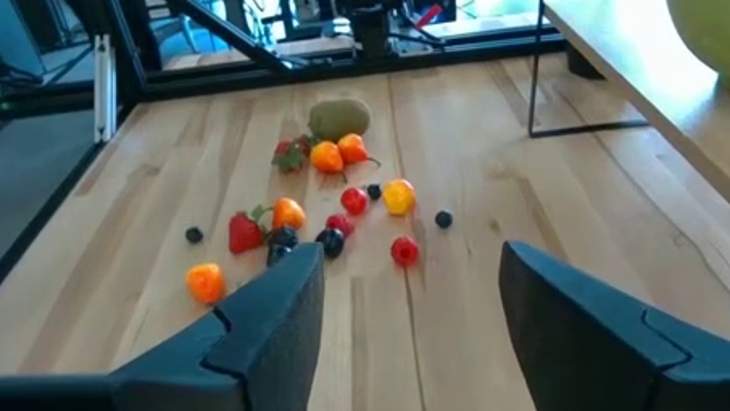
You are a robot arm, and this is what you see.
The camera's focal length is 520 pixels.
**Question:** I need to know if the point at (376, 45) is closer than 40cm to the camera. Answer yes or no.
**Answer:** no

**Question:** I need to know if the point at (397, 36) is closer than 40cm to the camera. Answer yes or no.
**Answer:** no

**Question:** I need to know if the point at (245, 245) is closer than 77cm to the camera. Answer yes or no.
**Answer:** yes

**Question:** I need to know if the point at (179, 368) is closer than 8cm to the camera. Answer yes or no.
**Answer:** yes

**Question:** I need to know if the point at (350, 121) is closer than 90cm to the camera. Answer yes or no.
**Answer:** yes

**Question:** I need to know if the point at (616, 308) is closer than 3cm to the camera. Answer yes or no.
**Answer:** no

